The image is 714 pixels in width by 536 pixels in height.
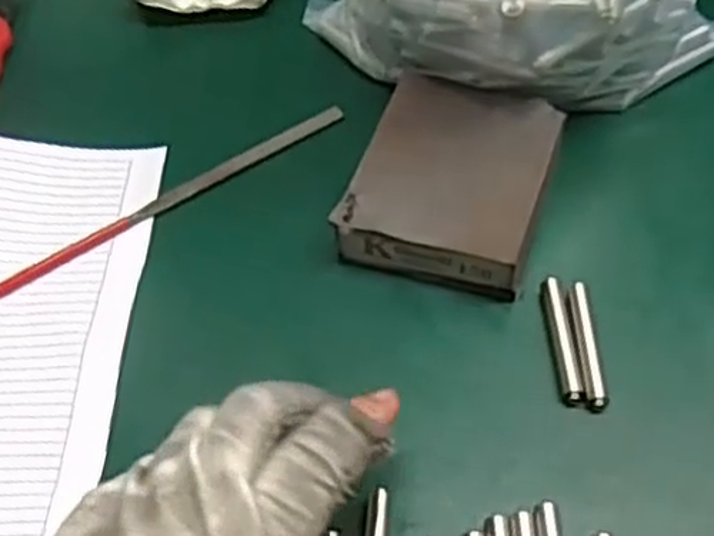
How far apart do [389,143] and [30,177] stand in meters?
0.15

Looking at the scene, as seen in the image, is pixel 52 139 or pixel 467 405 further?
pixel 52 139

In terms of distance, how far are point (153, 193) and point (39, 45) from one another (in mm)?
115

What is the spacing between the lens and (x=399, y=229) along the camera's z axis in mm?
347

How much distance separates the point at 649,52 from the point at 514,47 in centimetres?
6.3

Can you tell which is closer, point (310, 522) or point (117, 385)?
point (310, 522)

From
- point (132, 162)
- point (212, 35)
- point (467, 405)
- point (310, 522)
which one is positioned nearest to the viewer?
point (310, 522)

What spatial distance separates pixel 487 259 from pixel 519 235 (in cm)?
1.4

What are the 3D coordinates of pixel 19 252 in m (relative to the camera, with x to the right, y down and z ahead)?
(-0.133, -0.006, 0.382)

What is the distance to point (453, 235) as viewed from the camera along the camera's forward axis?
1.126 ft

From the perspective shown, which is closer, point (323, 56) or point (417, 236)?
point (417, 236)

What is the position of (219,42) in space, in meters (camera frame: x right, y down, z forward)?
(-0.065, -0.106, 0.453)

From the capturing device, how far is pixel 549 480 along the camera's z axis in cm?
30.5

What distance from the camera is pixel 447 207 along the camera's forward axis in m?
0.35

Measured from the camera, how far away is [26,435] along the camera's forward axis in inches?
13.22

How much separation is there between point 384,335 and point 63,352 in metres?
0.12

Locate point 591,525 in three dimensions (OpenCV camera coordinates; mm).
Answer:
(73, 80, 293)

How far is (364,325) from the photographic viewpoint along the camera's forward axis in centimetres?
35.1

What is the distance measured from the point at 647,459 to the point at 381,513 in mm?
89

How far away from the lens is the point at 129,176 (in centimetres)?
40.4

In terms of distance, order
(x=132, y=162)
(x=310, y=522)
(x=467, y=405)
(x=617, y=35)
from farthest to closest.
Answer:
(x=132, y=162)
(x=617, y=35)
(x=467, y=405)
(x=310, y=522)

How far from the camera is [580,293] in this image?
34.3 centimetres

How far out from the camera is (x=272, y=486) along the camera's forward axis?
0.25 meters
